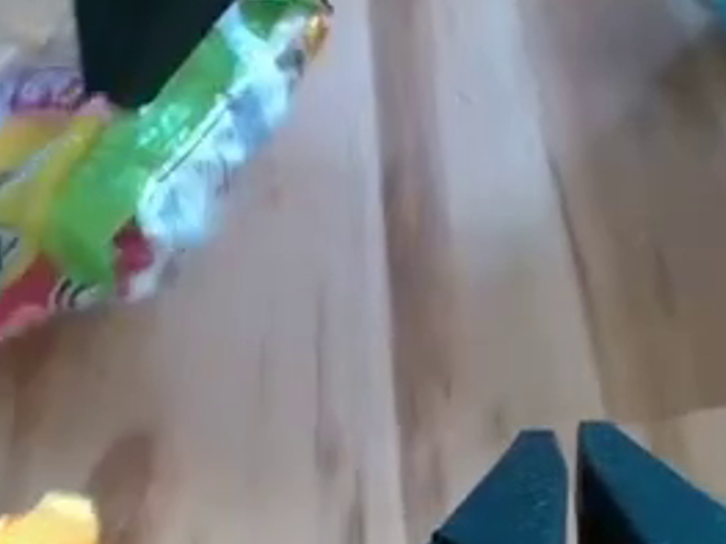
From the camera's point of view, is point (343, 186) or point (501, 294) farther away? point (343, 186)
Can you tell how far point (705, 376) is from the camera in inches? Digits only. 7.0
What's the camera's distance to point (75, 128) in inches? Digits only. 7.8
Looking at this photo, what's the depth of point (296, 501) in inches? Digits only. 7.5
